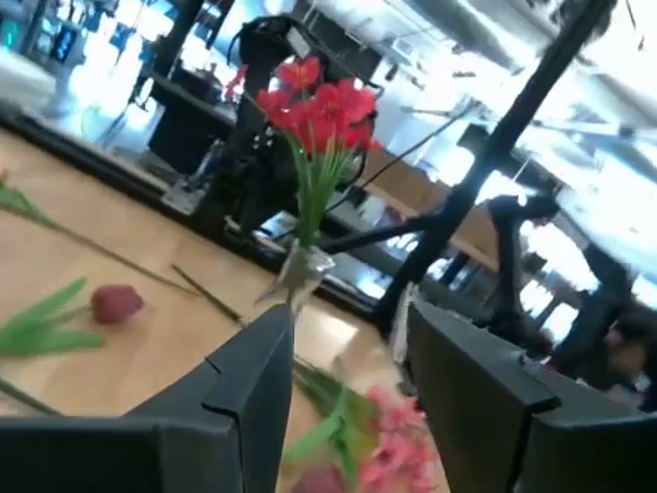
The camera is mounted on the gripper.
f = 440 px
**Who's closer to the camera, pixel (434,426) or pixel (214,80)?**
pixel (434,426)

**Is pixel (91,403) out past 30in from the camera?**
no

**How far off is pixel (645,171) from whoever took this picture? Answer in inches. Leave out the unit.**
173.4

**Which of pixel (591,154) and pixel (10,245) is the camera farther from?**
pixel (591,154)

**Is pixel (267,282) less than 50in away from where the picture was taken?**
yes

